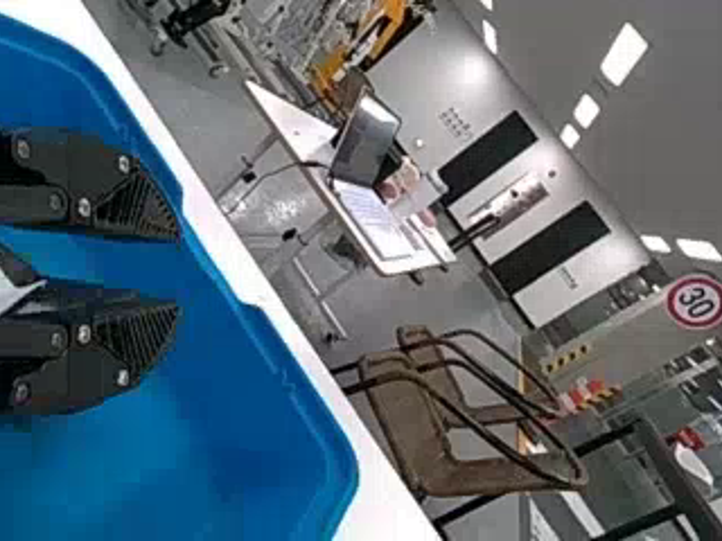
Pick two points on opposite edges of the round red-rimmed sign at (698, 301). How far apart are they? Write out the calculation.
Real span: about 44.5 cm
Endpoints: (698, 276), (698, 327)
Span in pixels = 327 - 276 = 51 px
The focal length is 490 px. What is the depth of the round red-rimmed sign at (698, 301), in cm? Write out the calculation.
Depth = focal length * real span / span in pixels = 490 * 44.5 / 51 = 427.5 cm
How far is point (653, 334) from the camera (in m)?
7.029
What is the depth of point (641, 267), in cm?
842.4
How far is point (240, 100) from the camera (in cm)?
358.6
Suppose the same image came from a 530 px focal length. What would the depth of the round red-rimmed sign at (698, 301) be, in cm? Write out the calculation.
Depth = focal length * real span / span in pixels = 530 * 44.5 / 51 = 462.5 cm
